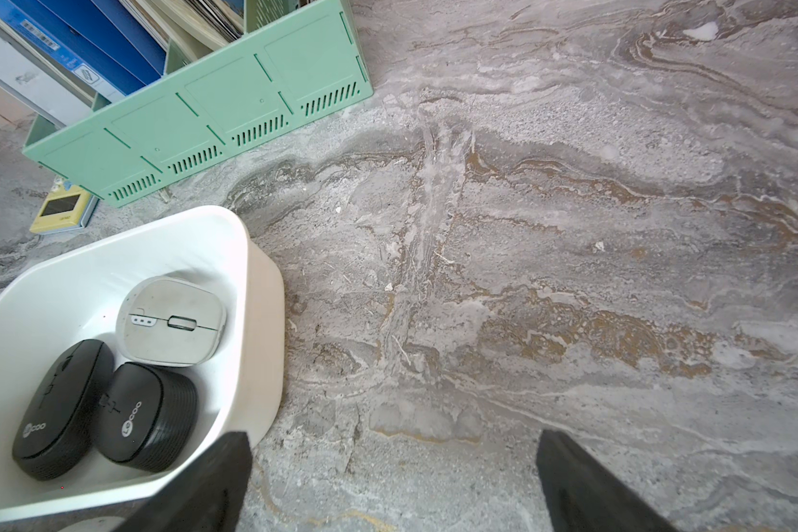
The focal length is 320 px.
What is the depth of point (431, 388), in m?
0.21
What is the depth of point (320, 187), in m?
0.30
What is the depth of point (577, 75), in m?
0.27
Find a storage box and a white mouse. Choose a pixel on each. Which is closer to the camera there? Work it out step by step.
Storage box: at (57, 307), depth ≈ 28.6 cm
White mouse: at (173, 315), depth ≈ 24.6 cm
Depths: 24.6 < 28.6
Answer: white mouse
